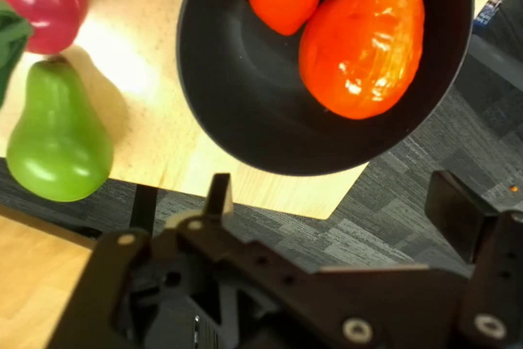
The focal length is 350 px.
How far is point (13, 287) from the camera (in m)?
0.609
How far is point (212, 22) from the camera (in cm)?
22.2
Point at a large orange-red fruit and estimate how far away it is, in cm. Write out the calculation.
Position in the image: (362, 57)
Edge pixels: (299, 59), (420, 59)
Apparent size = 420 - 299 = 121 px
True size ≈ 7.3 cm
Distance = focal length × true size / apparent size = 350 × 7.3 / 121 = 21.1 cm
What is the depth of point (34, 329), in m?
0.697
